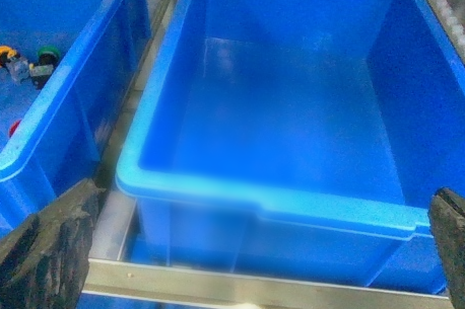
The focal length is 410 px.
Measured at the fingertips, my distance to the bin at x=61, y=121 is 35.0 cm.
